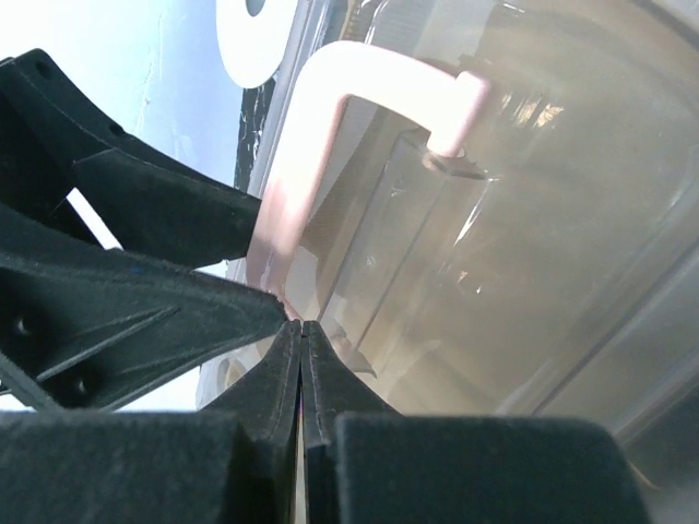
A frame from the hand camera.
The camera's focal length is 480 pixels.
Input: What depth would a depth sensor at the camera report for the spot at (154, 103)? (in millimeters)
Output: The scene depth at the spot at (154, 103) is 625mm.
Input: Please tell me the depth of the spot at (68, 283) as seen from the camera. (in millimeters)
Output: Looking through the camera, the spot at (68, 283) is about 134mm away.
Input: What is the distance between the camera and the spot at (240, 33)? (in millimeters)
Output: Seen from the camera, the spot at (240, 33) lies at a depth of 520mm.
